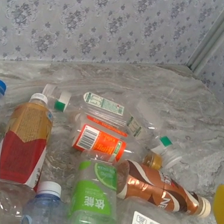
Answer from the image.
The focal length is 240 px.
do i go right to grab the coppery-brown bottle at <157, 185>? Yes
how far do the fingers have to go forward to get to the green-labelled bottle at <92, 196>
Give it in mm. About 151 millimetres
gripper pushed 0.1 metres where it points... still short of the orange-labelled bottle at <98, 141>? Yes
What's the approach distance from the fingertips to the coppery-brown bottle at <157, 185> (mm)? About 192 millimetres
